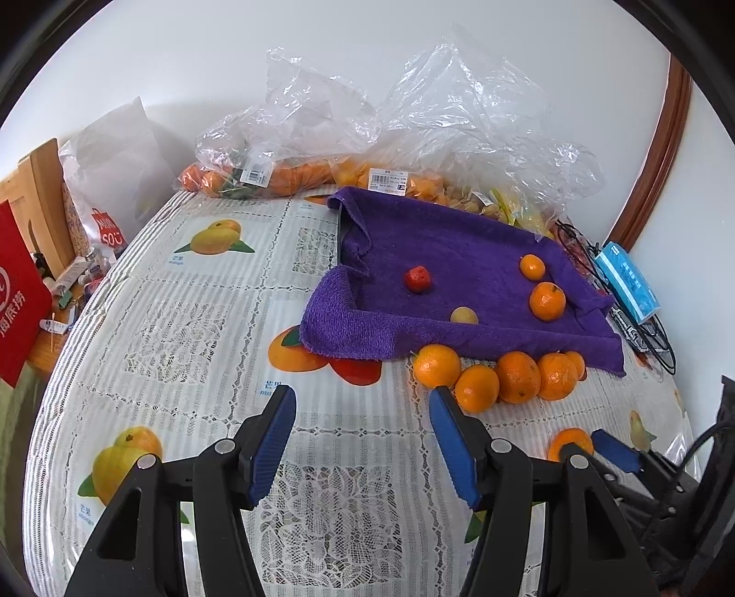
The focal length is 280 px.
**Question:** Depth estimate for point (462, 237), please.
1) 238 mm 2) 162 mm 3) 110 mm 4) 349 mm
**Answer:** 4

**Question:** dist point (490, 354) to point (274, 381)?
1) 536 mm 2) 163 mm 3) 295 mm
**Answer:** 2

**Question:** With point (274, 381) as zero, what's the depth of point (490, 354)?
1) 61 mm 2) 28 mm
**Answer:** 2

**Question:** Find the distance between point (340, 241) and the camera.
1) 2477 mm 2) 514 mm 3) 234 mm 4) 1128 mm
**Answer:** 3

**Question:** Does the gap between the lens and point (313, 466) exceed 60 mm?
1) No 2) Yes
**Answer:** 2

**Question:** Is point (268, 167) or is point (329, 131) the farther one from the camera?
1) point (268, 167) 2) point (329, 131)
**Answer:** 1

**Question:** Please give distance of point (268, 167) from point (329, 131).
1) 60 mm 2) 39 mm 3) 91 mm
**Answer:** 3

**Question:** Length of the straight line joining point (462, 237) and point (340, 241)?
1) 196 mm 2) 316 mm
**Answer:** 1

